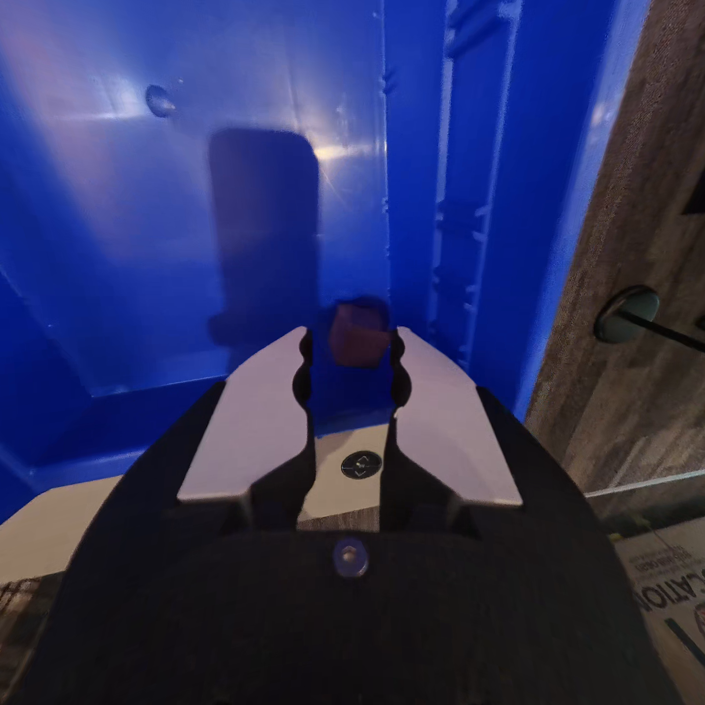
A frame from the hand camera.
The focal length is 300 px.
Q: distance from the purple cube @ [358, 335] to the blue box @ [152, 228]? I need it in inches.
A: approx. 4.3 inches
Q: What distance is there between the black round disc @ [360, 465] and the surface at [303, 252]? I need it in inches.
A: approx. 7.1 inches
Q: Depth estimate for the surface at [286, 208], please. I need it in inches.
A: approx. 5.6 inches
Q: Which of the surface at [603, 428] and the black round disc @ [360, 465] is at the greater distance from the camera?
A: the surface at [603, 428]
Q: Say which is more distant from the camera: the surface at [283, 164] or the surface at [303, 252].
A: the surface at [303, 252]
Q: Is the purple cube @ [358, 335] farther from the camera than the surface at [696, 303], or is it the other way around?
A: the surface at [696, 303]
